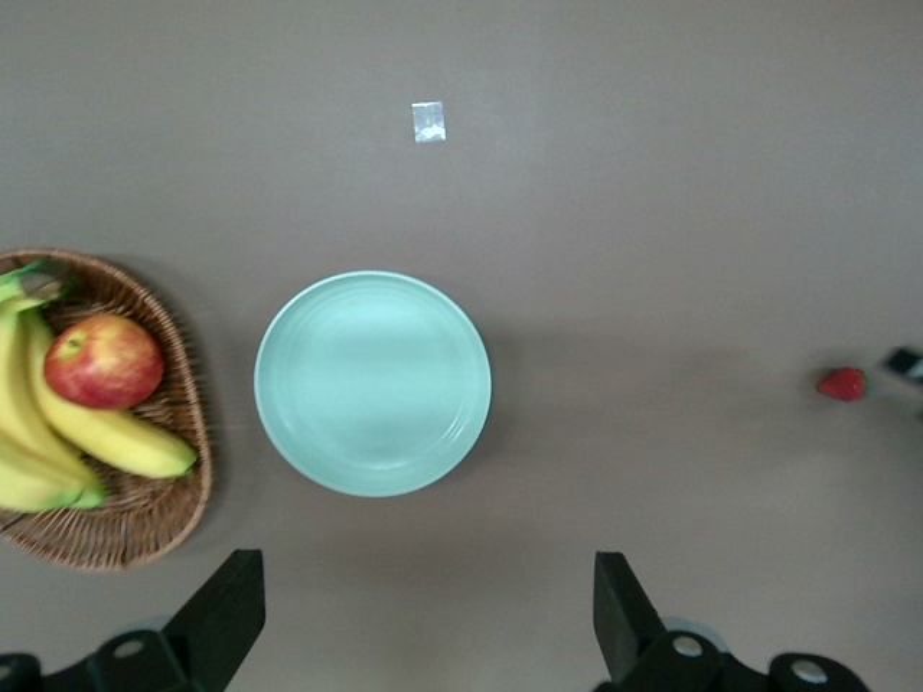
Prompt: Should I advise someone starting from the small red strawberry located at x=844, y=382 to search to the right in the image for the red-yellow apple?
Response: no

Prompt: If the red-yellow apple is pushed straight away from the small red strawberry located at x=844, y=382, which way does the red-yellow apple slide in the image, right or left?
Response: left

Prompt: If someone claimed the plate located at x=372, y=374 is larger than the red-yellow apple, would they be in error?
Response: no

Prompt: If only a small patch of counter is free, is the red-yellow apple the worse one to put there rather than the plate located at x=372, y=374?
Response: no

